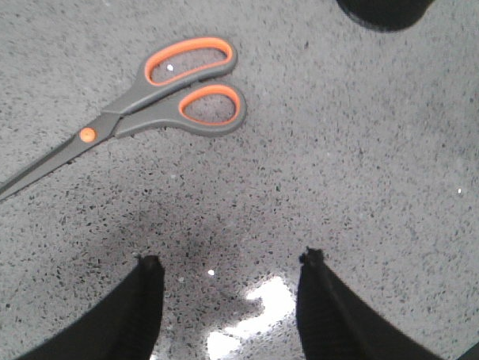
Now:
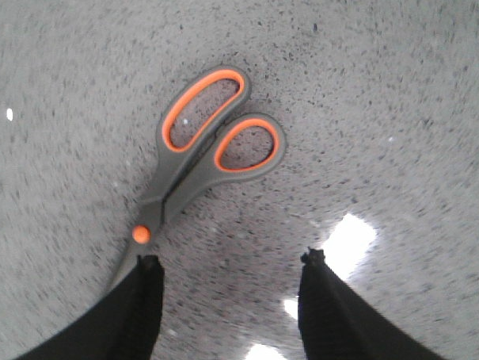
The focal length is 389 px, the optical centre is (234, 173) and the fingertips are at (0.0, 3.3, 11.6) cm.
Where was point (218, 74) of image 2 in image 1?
[213, 42]
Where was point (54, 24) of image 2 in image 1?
out of view
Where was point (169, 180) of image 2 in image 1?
[133, 103]
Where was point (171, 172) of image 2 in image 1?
[138, 98]
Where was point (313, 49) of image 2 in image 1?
[297, 60]
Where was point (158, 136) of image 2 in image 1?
[141, 68]
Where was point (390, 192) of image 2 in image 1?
[309, 194]
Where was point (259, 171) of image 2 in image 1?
[211, 130]
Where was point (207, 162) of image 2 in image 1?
[172, 102]
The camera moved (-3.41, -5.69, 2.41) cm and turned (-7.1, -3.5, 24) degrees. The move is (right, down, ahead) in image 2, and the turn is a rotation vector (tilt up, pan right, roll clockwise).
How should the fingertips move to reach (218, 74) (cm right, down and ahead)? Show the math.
In image 1: (213, 42)
Lens distortion: small
Corrected for the turn = (213, 42) rotated by (7.1, 3.5, -24) degrees = (172, 4)
Parallax in y = 4 - 74 = -70 px
Pixels from centre = 4 - 173 = -169 px
Depth = (focal length · move down - pixels from centre · move ahead) / parallax = (389 · (-5.69) - (-169) · 2.41) / (-70) = (-2213.41 - (-407.29)) / (-70) = -1806.12 / (-70) = 25.8 cm
Right of the camera = (x - centre x) · depth / focal length = (218 - 234) · 25.8 / 389 = -1.1 cm
Down from the camera = (y - centre y) · depth / focal length = (74 - 173) · 25.8 / 389 = -6.6 cm
From the fingertips = (right, down, depth) - fingertips = (-1.1, -6.6, 25.8) - (0.0, 3.3, 11.6) = (-1.1, -9.9, 14.2) cm
Between the fingers? no
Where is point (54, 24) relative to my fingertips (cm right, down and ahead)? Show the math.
In image 1: out of view, so can't triangulate
Depth by eye ≈ 27.3 cm
Right of the camera ≈ -12.5 cm
Down from the camera ≈ -10.3 cm
From the fingertips = (right, down, depth) - fingertips = (-12.5, -10.3, 27.3) - (0.0, 3.3, 11.6) = (-12.5, -13.6, 15.7) cm
Between the fingers? no
